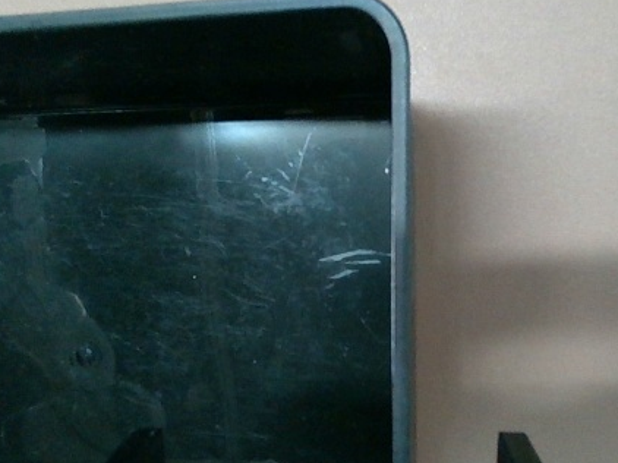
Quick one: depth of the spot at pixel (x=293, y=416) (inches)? approximately 9.8in
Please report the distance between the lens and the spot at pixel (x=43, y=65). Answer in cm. approximately 18.1cm
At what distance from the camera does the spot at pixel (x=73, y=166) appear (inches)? approximately 10.6in
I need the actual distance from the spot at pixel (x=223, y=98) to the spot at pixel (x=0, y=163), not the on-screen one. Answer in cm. approximately 12.0cm
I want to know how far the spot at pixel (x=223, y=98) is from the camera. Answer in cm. approximately 23.3cm
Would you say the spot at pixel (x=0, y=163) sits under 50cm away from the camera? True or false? true
